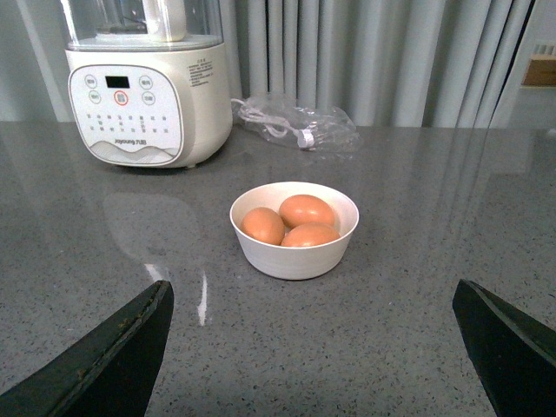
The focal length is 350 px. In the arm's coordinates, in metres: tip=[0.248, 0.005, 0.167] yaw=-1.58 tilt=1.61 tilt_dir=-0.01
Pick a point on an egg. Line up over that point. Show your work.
Egg: pixel (261, 223)
Going straight down, the gripper lands: below the picture
Gap right in the picture ≈ -0.028 m
Gap up in the picture ≈ 0.195 m
Picture right, in the arm's axes = (cos(yaw), sin(yaw)) = (cos(-1.58), sin(-1.58)) = (-0.009, -1.000)
Picture up, in the arm's axes = (-sin(yaw), cos(yaw)) = (1.000, -0.009)
Move = gap right * picture right + gap up * picture up = -0.028 * (-0.009, -1.000) + 0.195 * (1.000, -0.009) = (0.195, 0.026) m
New position = tip + move = (0.248, 0.005) + (0.195, 0.026) = (0.443, 0.031) m
Distance to move = sqrt(0.195^2 + 0.026^2) = 0.197 m
Lined up already (within 0.02 m)? 0.197 >= 0.02, so no
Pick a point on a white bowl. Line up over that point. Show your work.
White bowl: pixel (282, 262)
Going straight down, the gripper lands: below the picture
Gap right in the picture ≈ -0.009 m
Gap up in the picture ≈ 0.156 m
Picture right, in the arm's axes = (cos(yaw), sin(yaw)) = (cos(-1.58), sin(-1.58)) = (-0.009, -1.000)
Picture up, in the arm's axes = (-sin(yaw), cos(yaw)) = (1.000, -0.009)
Move = gap right * picture right + gap up * picture up = -0.009 * (-0.009, -1.000) + 0.156 * (1.000, -0.009) = (0.156, 0.008) m
New position = tip + move = (0.248, 0.005) + (0.156, 0.008) = (0.404, 0.013) m
Distance to move = sqrt(0.156^2 + 0.008^2) = 0.156 m
Lined up already (within 0.02 m)? 0.156 >= 0.02, so no
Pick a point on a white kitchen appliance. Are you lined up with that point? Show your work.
White kitchen appliance: pixel (148, 84)
Going straight down, the gripper lands: below the picture
Gap right in the picture ≈ -0.172 m
Gap up in the picture ≈ 0.369 m
Picture right, in the arm's axes = (cos(yaw), sin(yaw)) = (cos(-1.58), sin(-1.58)) = (-0.009, -1.000)
Picture up, in the arm's axes = (-sin(yaw), cos(yaw)) = (1.000, -0.009)
Move = gap right * picture right + gap up * picture up = -0.172 * (-0.009, -1.000) + 0.369 * (1.000, -0.009) = (0.371, 0.169) m
New position = tip + move = (0.248, 0.005) + (0.371, 0.169) = (0.619, 0.174) m
Distance to move = sqrt(0.371^2 + 0.169^2) = 0.408 m
Lined up (within 0.02 m)? 0.408 >= 0.02, so no
